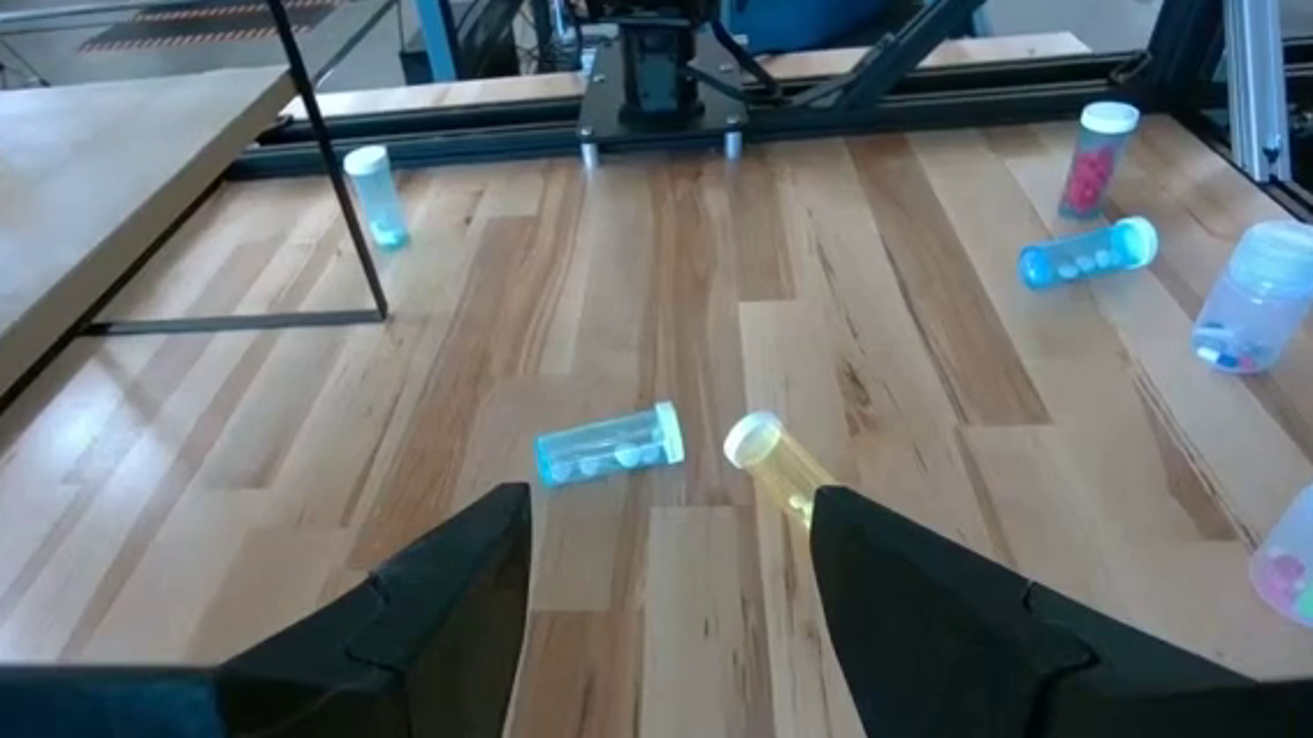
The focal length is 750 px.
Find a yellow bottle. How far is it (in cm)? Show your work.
Position in the image: (775, 460)
Endpoints: (762, 485), (801, 446)
Span in pixels = sqrt((801 - 762)^2 + (485 - 446)^2) = 55 px
True span: about 2.3 cm
Distance from the camera = focal length * true span / span in pixels = 750 * 2.3 / 55 = 31.4 cm
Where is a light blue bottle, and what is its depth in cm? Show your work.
Position in the image: (608, 446)
Endpoints: (535, 459), (678, 431)
Span in pixels = sqrt((678 - 535)^2 + (459 - 431)^2) = 146 px
True span: about 6.3 cm
Distance from the camera = focal length * true span / span in pixels = 750 * 6.3 / 146 = 32.4 cm
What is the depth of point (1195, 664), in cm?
6.1
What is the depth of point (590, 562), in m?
0.301
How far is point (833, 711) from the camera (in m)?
0.246
